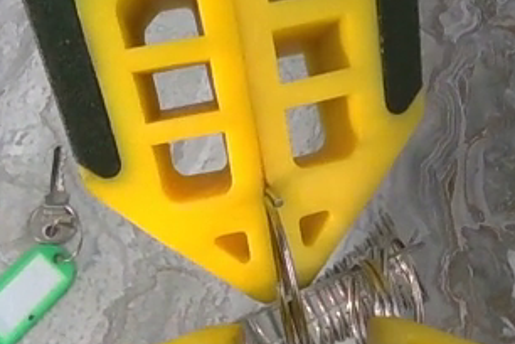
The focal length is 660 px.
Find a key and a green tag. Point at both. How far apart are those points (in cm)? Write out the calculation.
Key: at (54, 220), depth ≈ 26.7 cm
Green tag: at (36, 280), depth ≈ 25.3 cm
Difference across the image ≈ 2.1 cm
Depth difference = 26.7 − 25.3 = 1.4 cm
Distance = √(difference across the image² + depth difference²) = √(2.1² + 1.4²) = 2.5 cm
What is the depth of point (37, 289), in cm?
25.2
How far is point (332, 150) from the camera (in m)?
0.103
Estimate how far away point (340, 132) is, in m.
0.104
